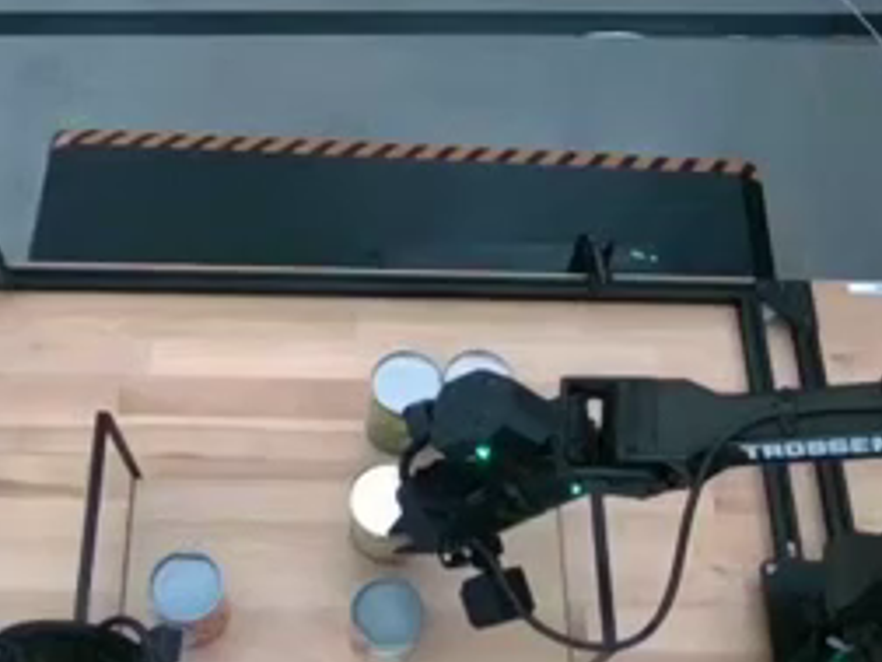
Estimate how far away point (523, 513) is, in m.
0.830
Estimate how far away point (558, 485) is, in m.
0.798
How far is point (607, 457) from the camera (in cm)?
74.5
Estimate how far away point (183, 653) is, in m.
0.772
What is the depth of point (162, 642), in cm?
77.0
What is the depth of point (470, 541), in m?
0.803
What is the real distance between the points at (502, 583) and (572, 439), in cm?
14.7
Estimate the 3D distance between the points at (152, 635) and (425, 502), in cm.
21.7
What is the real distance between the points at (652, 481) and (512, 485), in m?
0.112
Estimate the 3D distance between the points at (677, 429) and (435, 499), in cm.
17.9
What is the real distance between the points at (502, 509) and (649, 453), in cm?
13.2
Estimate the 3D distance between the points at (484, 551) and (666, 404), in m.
0.195
